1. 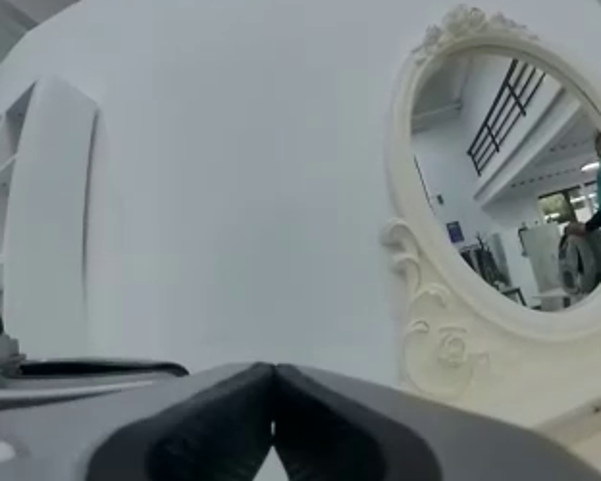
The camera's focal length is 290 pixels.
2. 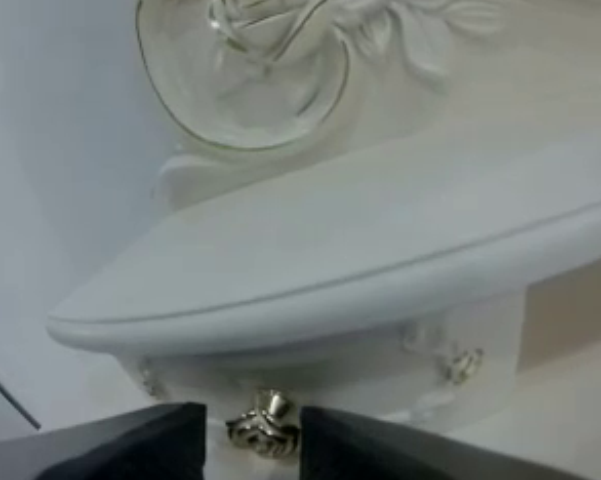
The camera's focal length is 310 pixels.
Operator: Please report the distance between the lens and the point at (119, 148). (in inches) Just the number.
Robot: 9.3
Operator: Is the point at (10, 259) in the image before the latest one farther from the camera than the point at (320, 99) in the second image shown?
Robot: Yes
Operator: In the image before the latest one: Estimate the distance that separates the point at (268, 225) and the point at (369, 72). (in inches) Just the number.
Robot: 17.4
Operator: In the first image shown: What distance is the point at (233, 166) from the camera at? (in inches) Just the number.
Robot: 26.9
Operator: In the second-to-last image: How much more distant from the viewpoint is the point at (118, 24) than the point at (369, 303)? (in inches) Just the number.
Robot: 19.0
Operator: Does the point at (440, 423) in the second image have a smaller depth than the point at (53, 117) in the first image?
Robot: Yes
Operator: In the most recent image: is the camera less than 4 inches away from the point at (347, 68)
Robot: No
